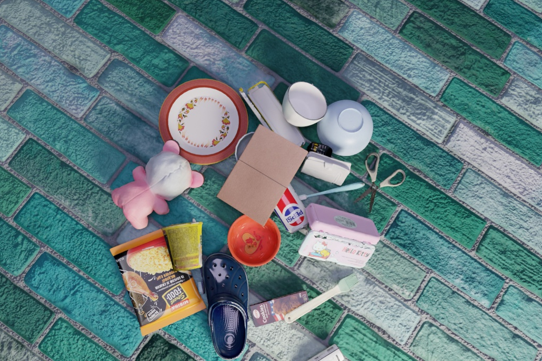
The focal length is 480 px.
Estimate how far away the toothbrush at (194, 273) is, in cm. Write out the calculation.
Edge pixels: (194, 218), (198, 290)
Physical size parallel to the image plane ≈ 17.5 cm
Apparent size = √((198 − 194)² + (290 − 218)²) = 72 px
Depth = focal length × physical size / apparent size = 480 × 17.5 / 72 = 116.7 cm
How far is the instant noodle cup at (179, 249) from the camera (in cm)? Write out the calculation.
Edge pixels: (182, 223), (182, 270)
Physical size parallel to the image plane ≈ 11.2 cm
Apparent size = 270 − 223 = 47 px
Depth = focal length × physical size / apparent size = 480 × 11.2 / 47 = 114.4 cm
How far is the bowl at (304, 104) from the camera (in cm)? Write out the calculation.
Edge pixels: (281, 105), (327, 105)
Physical size parallel to the image plane ≈ 11.7 cm
Apparent size = 327 − 281 = 46 px
Depth = focal length × physical size / apparent size = 480 × 11.7 / 46 = 122.1 cm
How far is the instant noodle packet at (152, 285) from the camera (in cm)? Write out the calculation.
Edge pixels: (113, 256), (202, 222)
Physical size parallel to the image plane ≈ 23.1 cm
Apparent size = √((202 − 113)² + (256 − 222)²) = 95 px
Depth = focal length × physical size / apparent size = 480 × 23.1 / 95 = 116.7 cm
